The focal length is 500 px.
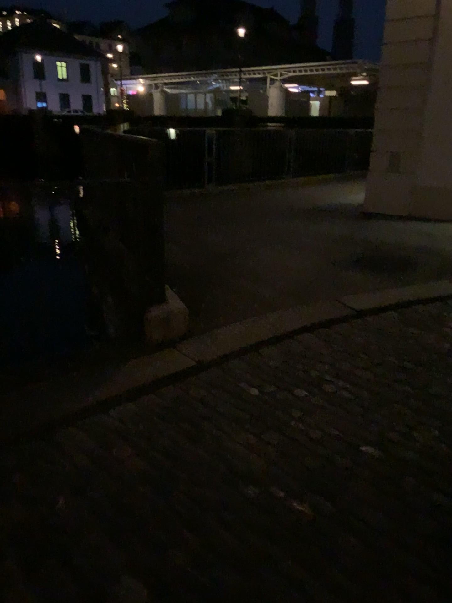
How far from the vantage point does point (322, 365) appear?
2.93m

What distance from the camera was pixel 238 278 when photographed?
14.2ft

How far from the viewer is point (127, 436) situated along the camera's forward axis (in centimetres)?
228

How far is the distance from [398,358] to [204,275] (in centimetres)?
192

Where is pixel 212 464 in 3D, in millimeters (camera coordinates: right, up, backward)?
(-55, -700, -2062)

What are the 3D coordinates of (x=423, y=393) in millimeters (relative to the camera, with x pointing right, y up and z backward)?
(1031, -511, -2582)

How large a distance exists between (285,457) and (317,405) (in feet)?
1.57

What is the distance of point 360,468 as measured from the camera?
2021mm

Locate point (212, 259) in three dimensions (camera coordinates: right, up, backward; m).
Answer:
(-0.13, 0.35, -4.84)

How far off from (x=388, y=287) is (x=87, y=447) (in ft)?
9.50

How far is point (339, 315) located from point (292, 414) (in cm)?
135

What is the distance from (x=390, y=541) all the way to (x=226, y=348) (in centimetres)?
165

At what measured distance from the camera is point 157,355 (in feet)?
9.80

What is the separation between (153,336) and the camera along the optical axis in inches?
124

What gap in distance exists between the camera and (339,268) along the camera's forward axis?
15.2 ft

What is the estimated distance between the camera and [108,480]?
1974 mm

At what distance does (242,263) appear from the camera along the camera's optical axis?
15.4 feet
